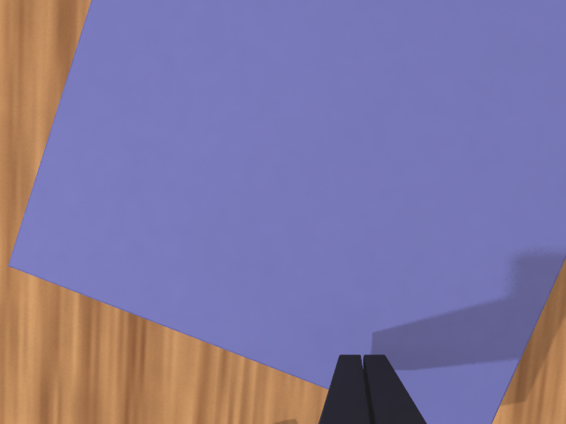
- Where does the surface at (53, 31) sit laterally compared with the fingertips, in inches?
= 4.3 to the left
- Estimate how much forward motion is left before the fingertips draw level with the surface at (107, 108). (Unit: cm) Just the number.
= 1.9
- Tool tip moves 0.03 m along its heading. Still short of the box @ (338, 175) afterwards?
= No.
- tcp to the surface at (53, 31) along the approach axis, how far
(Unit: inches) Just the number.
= 1.9
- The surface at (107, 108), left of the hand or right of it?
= left
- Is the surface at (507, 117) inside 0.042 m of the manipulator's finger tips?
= No.
